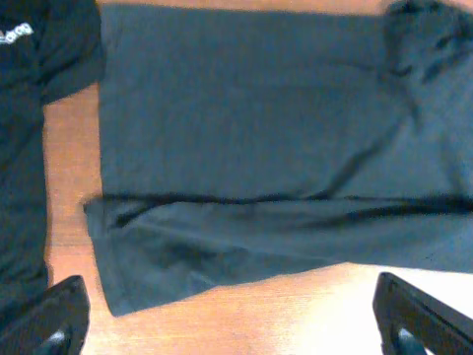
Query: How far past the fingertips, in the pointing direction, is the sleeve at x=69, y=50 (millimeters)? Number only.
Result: 325
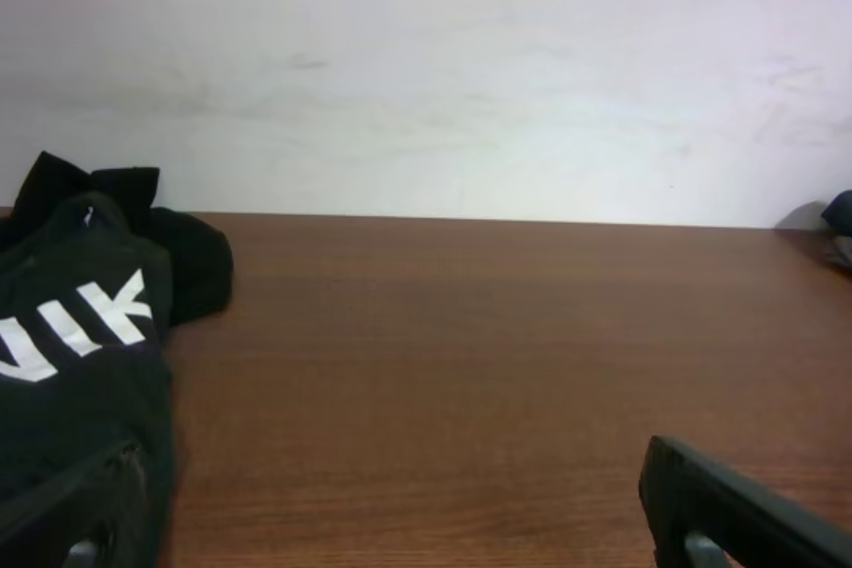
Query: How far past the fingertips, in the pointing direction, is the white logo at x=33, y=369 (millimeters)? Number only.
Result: 200
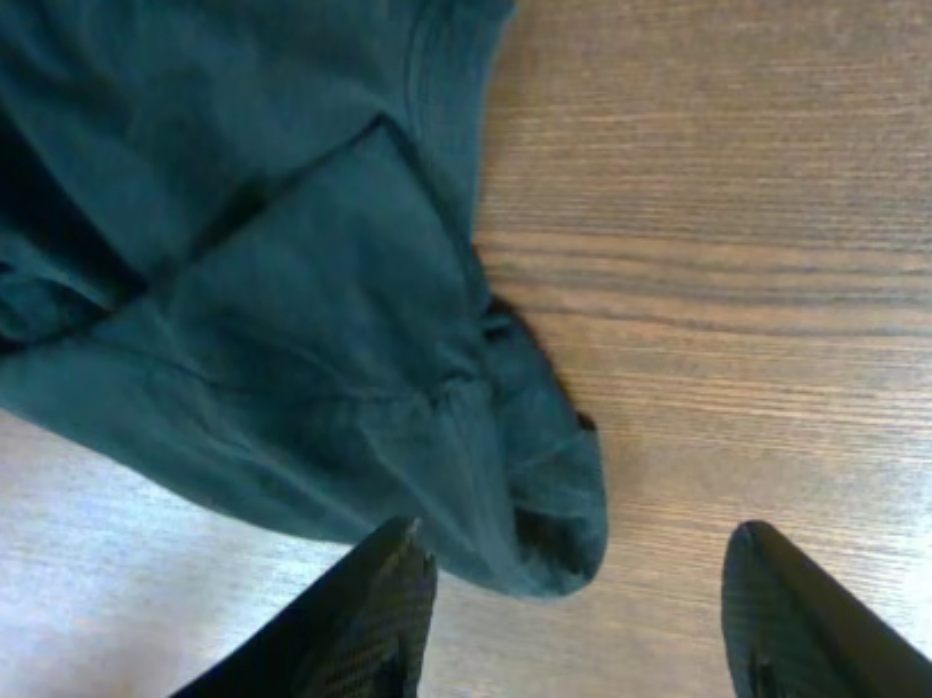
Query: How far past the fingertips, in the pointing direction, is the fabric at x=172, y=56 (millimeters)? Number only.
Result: 212
